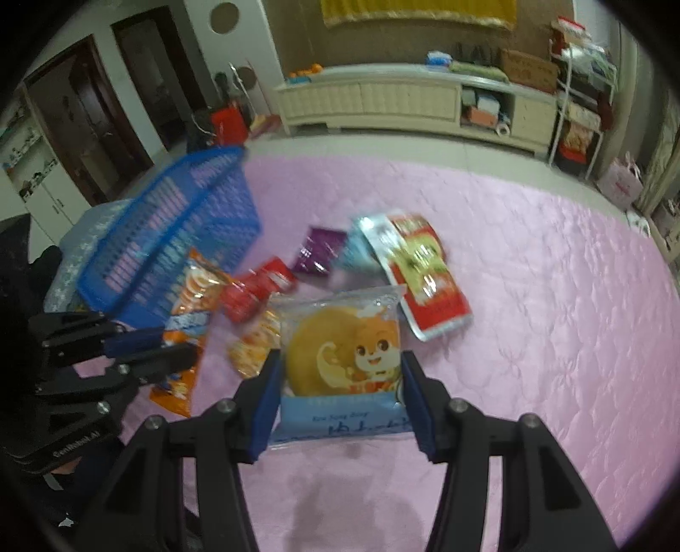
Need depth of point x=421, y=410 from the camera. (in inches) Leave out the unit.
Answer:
3.1
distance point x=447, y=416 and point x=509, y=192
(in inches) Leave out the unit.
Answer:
15.9
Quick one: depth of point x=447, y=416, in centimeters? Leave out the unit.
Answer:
6.9
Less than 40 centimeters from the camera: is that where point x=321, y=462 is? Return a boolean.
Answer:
true
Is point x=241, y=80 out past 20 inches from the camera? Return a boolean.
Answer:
true
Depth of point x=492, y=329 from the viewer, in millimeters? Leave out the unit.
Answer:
228
